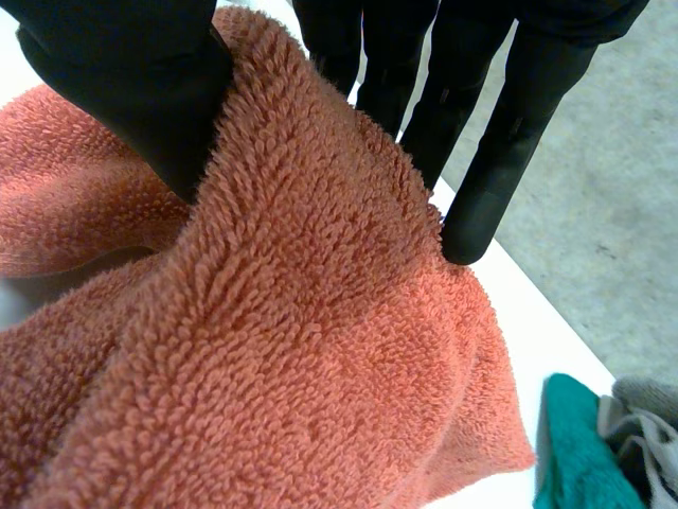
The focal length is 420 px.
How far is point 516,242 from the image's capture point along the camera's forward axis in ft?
2.138

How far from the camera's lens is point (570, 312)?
0.633m

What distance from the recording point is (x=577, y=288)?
0.621m

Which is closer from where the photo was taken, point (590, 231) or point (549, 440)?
point (549, 440)

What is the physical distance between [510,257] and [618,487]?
43.5 cm

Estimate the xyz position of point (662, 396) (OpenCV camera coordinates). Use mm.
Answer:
(260, 115, 328)

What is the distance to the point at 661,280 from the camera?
56.5 cm

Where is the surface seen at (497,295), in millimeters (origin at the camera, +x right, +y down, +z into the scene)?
(198, 54, 509)

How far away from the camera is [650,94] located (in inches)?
20.81

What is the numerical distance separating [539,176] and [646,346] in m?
0.286

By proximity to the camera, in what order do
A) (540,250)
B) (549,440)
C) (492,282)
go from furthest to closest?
(540,250)
(492,282)
(549,440)

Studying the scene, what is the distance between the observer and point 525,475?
0.311 m

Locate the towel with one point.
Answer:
[298, 351]

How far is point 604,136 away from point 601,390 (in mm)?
340

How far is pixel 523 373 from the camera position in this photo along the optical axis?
0.418 m

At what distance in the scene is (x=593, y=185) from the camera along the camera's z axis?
1.909 ft

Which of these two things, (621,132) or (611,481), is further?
(621,132)

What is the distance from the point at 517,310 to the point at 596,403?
15.2 cm
